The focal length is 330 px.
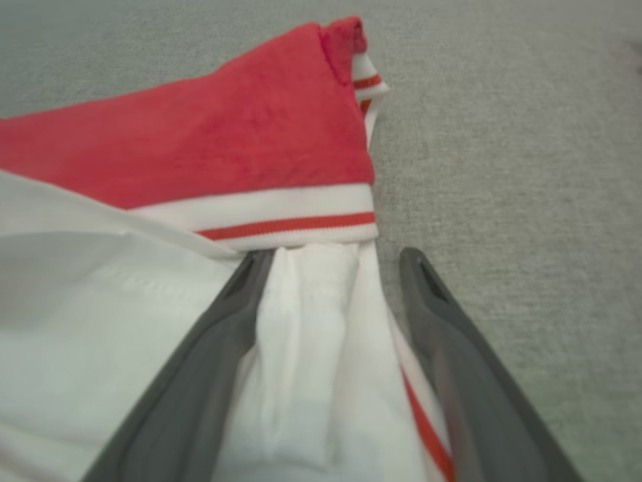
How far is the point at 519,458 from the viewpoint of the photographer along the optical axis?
0.05 metres

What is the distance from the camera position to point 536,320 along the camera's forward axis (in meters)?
0.08

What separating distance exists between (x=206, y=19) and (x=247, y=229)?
0.560 feet

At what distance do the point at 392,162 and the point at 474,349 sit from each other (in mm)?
71

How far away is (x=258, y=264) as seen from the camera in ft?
0.30

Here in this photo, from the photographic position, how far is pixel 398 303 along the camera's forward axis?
9.1 cm

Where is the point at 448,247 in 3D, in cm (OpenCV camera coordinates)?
(3.8, 0.2, 9.6)

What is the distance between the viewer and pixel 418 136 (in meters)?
0.12

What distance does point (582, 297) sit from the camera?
0.09 metres

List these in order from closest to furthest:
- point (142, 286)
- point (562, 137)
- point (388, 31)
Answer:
point (142, 286) → point (562, 137) → point (388, 31)

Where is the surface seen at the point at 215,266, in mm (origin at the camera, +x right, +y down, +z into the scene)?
(-30, 7, 95)

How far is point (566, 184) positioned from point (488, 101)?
1.94 inches

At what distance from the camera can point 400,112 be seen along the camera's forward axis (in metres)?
0.13

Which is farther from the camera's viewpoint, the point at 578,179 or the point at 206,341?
the point at 578,179

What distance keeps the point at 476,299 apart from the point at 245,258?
6.6 centimetres

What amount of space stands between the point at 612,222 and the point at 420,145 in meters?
0.07

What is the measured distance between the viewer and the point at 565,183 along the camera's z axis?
10.7cm

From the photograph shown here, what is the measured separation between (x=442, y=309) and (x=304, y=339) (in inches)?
1.35

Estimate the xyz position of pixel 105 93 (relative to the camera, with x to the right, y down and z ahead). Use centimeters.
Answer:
(-10.0, -6.8, 15.4)

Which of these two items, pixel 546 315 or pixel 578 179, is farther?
pixel 578 179

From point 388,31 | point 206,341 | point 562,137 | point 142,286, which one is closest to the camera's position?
point 206,341

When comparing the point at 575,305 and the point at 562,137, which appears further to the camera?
the point at 562,137

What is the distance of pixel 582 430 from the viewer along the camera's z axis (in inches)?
2.78
